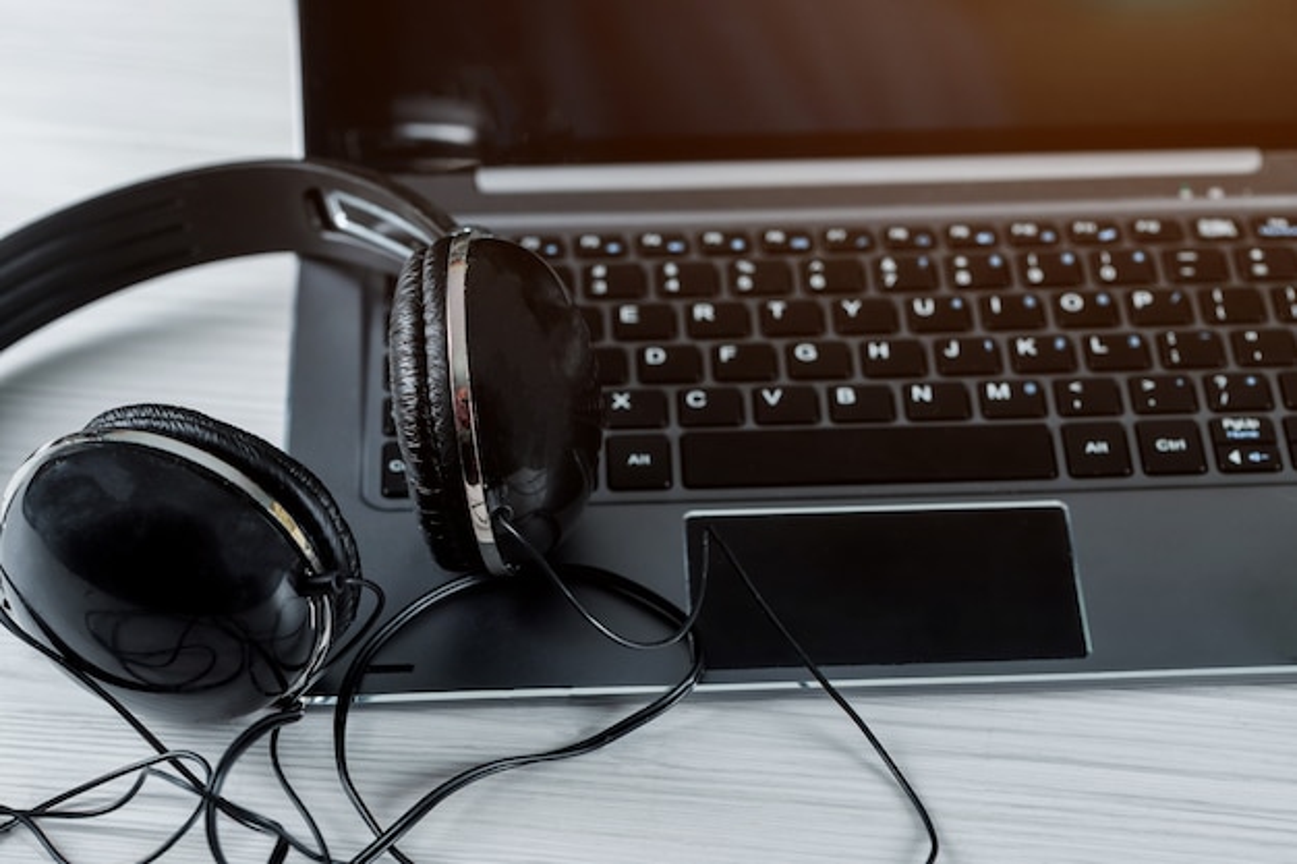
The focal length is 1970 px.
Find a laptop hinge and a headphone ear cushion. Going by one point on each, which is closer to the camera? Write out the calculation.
Laptop hinge: at (862, 173), depth ≈ 56.2 cm
Headphone ear cushion: at (427, 409), depth ≈ 43.2 cm
Comparison: 43.2 < 56.2
Closer: headphone ear cushion
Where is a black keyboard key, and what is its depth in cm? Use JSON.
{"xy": [867, 454], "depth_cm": 50.5}
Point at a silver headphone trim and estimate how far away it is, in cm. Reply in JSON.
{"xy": [467, 398], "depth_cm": 42.8}
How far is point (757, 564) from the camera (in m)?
0.49
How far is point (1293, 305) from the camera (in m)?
0.53
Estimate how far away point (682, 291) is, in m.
0.54
